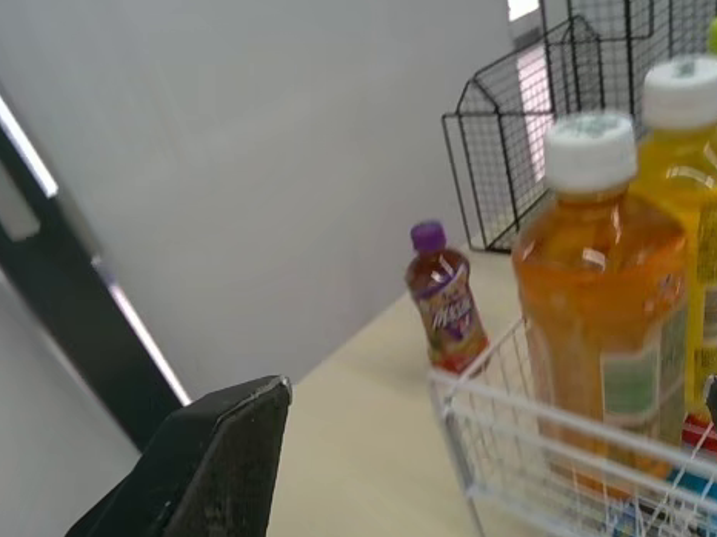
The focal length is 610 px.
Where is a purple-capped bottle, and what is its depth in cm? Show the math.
Location: (445, 297)
Endpoints: (416, 306), (470, 289)
Span in pixels = √((470 - 416)² + (306 - 289)²) = 57 px
Actual span ≈ 5.0 cm
Distance from the camera = focal length × actual span / span in pixels = 610 × 5.0 / 57 = 53.5 cm
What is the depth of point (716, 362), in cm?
26.8
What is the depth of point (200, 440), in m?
0.07
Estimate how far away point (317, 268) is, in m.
0.83
